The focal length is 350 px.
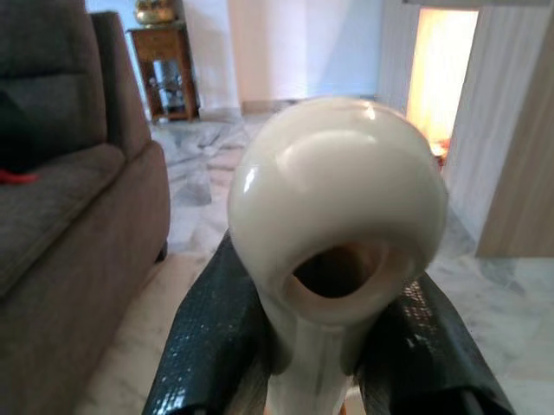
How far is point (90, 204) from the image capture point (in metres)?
0.81

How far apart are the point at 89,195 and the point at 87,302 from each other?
24.2 cm

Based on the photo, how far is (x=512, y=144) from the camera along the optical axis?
102.3 centimetres

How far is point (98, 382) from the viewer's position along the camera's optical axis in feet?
2.93

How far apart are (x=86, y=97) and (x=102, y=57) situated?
124 mm

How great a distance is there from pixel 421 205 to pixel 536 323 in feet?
3.93

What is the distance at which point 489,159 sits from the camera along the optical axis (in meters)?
1.15

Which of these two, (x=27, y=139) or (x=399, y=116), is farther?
(x=27, y=139)

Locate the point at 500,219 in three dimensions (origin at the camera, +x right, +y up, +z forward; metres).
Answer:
(0.723, -0.035, 1.151)

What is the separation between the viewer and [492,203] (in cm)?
112.8

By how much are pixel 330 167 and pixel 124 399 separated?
3.294 feet

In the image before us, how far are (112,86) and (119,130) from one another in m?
0.11

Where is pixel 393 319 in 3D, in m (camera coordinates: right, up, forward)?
(0.020, -0.019, 0.062)

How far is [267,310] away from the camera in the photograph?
0.200ft

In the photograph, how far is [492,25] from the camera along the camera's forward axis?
112.1 centimetres

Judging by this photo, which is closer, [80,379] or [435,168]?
[435,168]

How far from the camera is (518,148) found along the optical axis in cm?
102.2

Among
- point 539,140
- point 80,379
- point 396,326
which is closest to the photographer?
point 396,326

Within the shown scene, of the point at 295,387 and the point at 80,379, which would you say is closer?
the point at 295,387

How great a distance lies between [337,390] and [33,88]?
3.222 ft

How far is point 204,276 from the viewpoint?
0.07m

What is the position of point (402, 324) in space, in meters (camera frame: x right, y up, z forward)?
(0.021, -0.020, 0.060)

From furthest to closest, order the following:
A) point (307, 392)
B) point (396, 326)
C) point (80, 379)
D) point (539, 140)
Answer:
point (539, 140)
point (80, 379)
point (307, 392)
point (396, 326)
